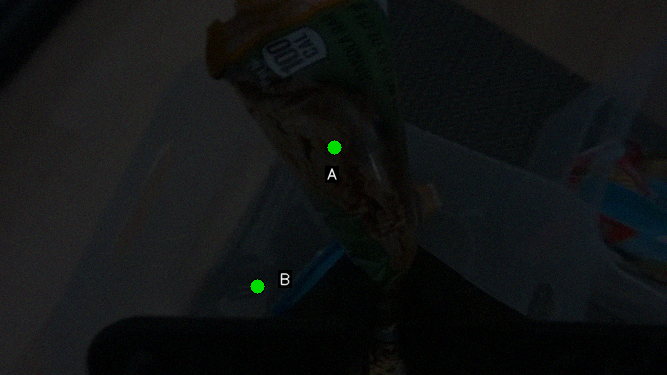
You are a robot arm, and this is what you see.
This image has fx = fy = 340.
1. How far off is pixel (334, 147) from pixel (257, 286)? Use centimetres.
15.4 cm
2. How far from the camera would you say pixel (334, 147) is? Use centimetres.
6.5 cm
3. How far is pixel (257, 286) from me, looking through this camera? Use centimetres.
19.7 cm
